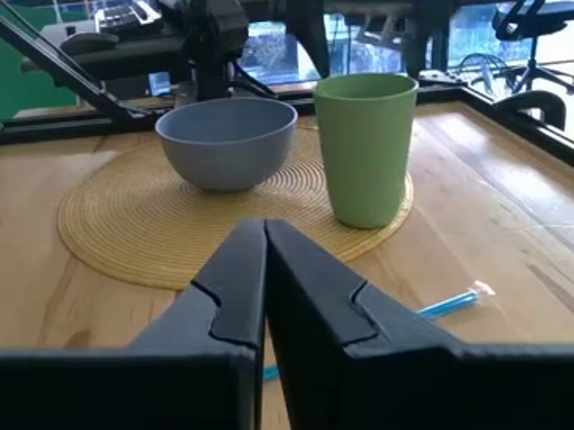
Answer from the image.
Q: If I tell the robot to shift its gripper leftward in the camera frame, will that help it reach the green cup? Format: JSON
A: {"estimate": "no"}
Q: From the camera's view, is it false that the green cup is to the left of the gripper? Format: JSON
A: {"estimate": "yes"}
